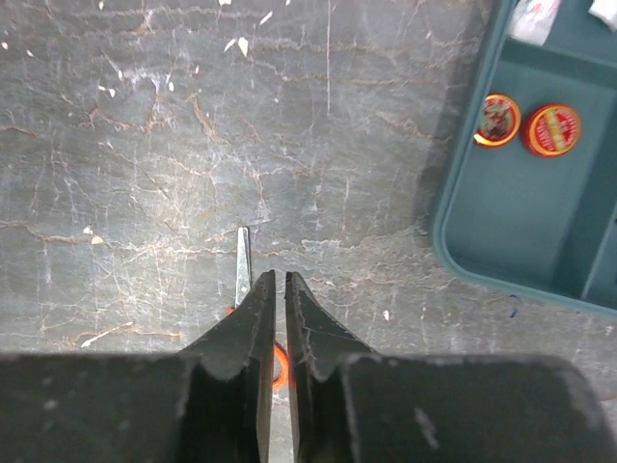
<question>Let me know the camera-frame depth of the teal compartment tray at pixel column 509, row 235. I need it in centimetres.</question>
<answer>22.2 centimetres.</answer>
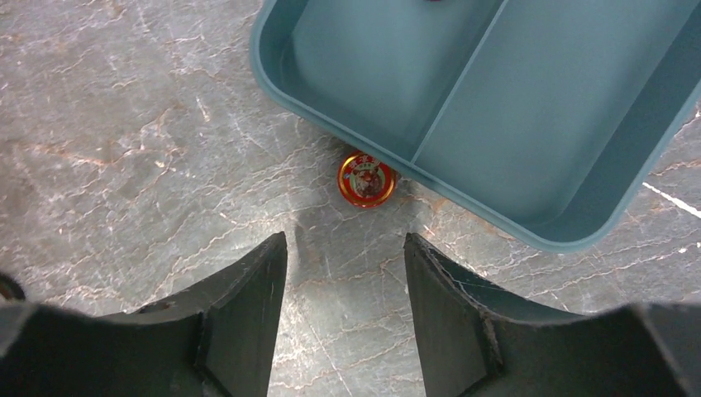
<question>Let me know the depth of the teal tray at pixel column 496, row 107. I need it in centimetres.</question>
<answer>15.8 centimetres.</answer>
